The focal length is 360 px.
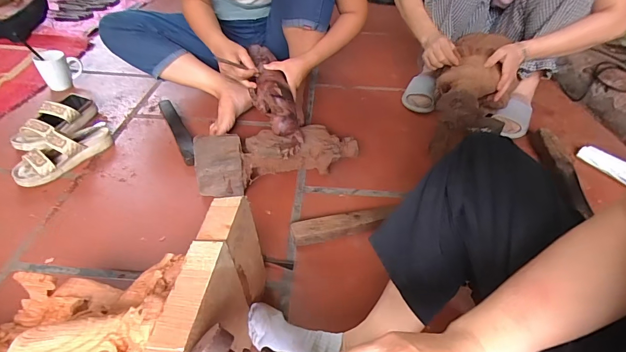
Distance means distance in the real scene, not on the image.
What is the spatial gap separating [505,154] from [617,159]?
0.66 m

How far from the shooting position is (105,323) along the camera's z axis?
392 mm

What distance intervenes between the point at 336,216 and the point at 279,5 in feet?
1.78

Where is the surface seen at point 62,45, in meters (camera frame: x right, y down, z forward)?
(-0.914, -0.478, 1.302)

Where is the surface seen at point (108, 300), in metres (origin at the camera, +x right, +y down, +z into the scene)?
(-0.292, 0.178, 0.509)

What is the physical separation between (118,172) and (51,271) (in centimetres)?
26.8

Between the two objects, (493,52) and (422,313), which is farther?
(493,52)

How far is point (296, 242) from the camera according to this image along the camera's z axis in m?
0.71

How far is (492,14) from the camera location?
105.9cm

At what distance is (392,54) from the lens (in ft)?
4.40

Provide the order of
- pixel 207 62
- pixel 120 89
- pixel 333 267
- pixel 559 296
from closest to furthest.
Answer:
1. pixel 559 296
2. pixel 333 267
3. pixel 207 62
4. pixel 120 89

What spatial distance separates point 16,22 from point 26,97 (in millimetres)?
523

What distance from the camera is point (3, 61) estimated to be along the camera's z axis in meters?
1.26

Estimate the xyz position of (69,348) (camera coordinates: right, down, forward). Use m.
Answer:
(-0.257, 0.182, 0.377)

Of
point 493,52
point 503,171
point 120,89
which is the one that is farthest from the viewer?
point 120,89

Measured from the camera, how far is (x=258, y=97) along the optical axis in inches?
32.67

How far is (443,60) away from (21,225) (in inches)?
40.43

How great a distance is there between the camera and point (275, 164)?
0.79m

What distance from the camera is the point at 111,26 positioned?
922 mm

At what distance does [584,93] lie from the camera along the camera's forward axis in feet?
3.83

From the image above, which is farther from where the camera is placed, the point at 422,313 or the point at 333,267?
the point at 333,267

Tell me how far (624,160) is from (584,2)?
41.3 cm

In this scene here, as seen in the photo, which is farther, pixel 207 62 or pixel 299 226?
pixel 207 62
